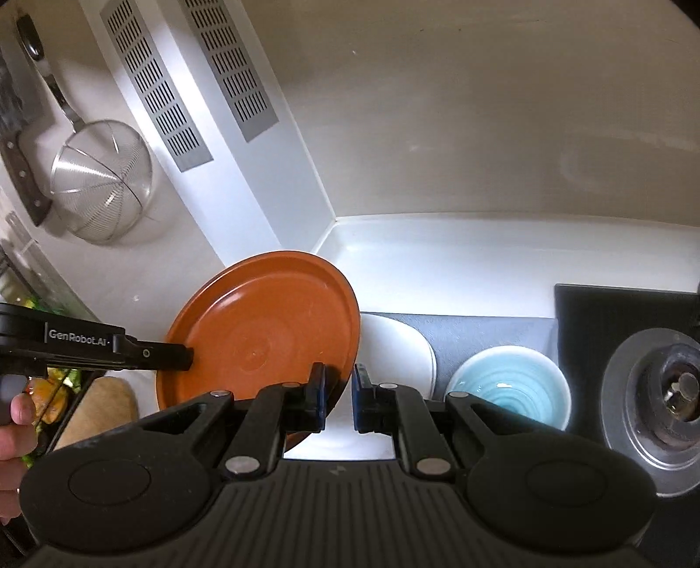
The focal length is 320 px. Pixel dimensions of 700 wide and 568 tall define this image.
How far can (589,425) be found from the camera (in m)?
0.241

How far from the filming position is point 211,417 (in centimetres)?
7.3

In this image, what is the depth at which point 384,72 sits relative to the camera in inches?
13.90

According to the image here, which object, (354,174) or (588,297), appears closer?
(588,297)

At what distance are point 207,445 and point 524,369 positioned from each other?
314 mm

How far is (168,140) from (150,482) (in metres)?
0.460

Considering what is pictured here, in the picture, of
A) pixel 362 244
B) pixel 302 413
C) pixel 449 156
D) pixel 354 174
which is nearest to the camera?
pixel 302 413

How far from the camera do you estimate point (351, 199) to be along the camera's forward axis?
530 millimetres

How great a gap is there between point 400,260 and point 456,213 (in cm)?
11.7

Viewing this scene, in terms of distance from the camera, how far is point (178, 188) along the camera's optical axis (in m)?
0.441

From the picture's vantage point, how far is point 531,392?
0.283m

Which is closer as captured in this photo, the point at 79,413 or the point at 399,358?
the point at 399,358

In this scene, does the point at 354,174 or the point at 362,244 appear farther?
the point at 362,244

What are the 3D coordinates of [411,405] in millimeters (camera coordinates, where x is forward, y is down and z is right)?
(85, 31, 20)

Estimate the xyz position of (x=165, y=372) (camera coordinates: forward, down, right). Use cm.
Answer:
(18.1, 5.1, -10.8)

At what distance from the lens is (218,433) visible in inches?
2.86

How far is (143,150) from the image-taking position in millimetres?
344

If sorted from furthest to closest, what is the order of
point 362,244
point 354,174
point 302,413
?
point 362,244 > point 354,174 > point 302,413

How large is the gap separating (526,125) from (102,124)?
0.536m

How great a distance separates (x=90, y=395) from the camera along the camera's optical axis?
1.727 ft

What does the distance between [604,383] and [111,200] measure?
23.67 inches

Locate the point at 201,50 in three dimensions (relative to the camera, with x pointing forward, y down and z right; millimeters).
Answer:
(291, -294, -166)

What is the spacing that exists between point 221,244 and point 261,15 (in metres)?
0.368
